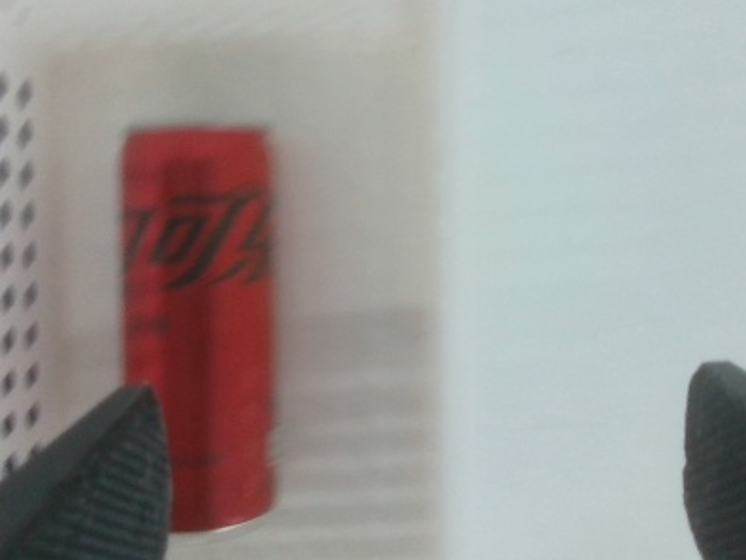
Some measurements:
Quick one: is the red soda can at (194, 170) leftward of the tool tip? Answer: Yes
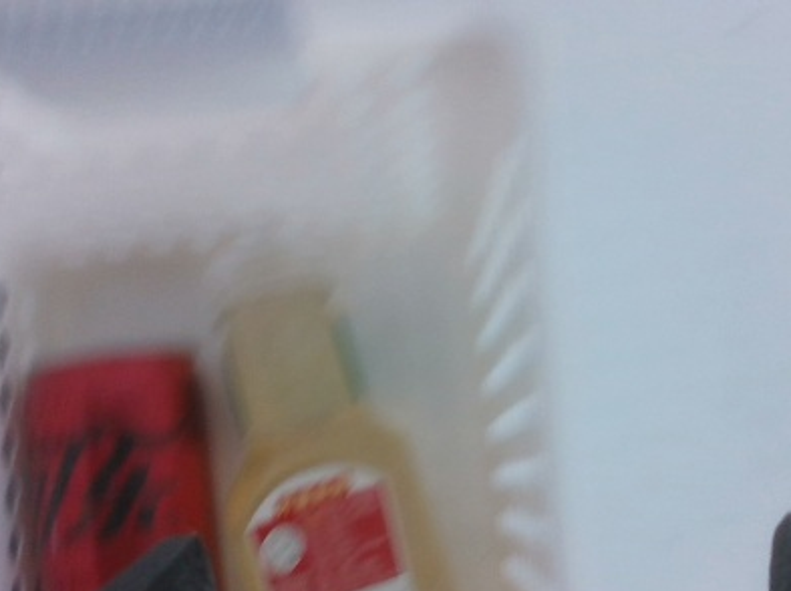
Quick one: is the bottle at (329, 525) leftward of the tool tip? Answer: Yes
